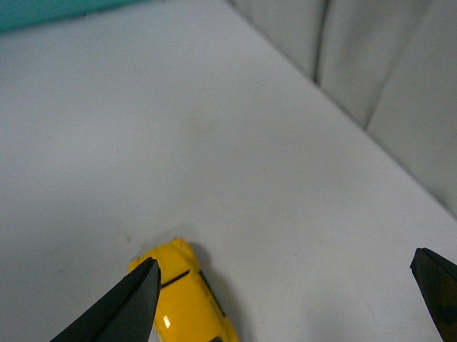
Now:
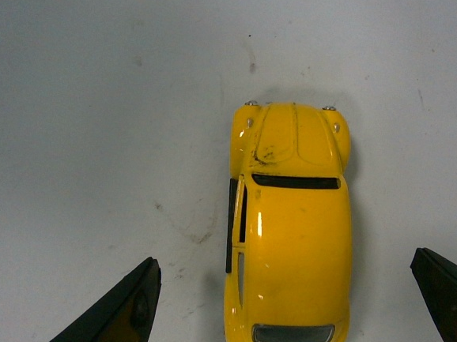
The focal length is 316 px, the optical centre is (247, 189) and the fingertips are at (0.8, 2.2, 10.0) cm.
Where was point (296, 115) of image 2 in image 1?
[157, 252]
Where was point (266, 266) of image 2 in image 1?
[169, 324]
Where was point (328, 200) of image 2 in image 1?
[185, 282]
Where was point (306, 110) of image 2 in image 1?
[161, 247]
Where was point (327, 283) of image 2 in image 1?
[204, 319]
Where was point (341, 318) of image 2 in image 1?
[221, 330]
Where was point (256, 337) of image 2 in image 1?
out of view
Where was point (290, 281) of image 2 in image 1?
[185, 329]
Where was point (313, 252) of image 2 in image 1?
[189, 309]
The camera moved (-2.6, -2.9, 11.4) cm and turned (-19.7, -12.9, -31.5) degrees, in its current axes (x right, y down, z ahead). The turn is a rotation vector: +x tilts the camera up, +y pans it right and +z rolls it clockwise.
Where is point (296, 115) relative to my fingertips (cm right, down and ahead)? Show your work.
Match in image 1: (157, 252)
Lens distortion: small
With the camera's turn undone = (157, 252) rotated by (19.7, 12.9, 31.5) degrees = (237, 111)
Disparity in x = 237 − 296 = -59 px
Pixels from centre = 237 − 247 = -10 px
Depth = (focal length × move right − pixels from centre × move ahead) / disparity = (316 × (-2.6) − (-10) × 11.4) / (-59) = (-821.6 − (-114)) / (-59) = -707.6 / (-59) = 12.0 cm
Right of the camera = (x − centre x) × depth / focal length = (296 − 247) × 12.0 / 316 = 1.9 cm
Down from the camera = (y − centre y) × depth / focal length = (115 − 189) × 12.0 / 316 = -2.8 cm
From the fingertips = (right, down, depth) − fingertips = (1.9, -2.8, 12.0) − (0.8, 2.2, 10.0) = (1.1, -5.0, 2.0) cm
If I closed now, would that point be between the fingertips? no
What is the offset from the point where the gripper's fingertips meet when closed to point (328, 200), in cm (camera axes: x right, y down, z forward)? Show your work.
Match in image 1: (185, 282)
Lens distortion: small
With the camera's turn undone = (185, 282) rotated by (19.7, 12.9, 31.5) degrees = (246, 150)
Disparity in x = 246 − 328 = -82 px
Pixels from centre = 246 − 247 = -1 px
Depth = (focal length × move right − pixels from centre × move ahead) / disparity = (316 × (-2.6) − (-1) × 11.4) / (-82) = (-821.6 − (-11.4)) / (-82) = -810.2 / (-82) = 9.9 cm
Right of the camera = (x − centre x) × depth / focal length = (328 − 247) × 9.9 / 316 = 2.5 cm
Down from the camera = (y − centre y) × depth / focal length = (200 − 189) × 9.9 / 316 = 0.3 cm
From the fingertips = (right, down, depth) − fingertips = (2.5, 0.3, 9.9) − (0.8, 2.2, 10.0) = (1.7, -1.9, -0.1) cm
If I closed now, would that point be between the fingertips? maybe
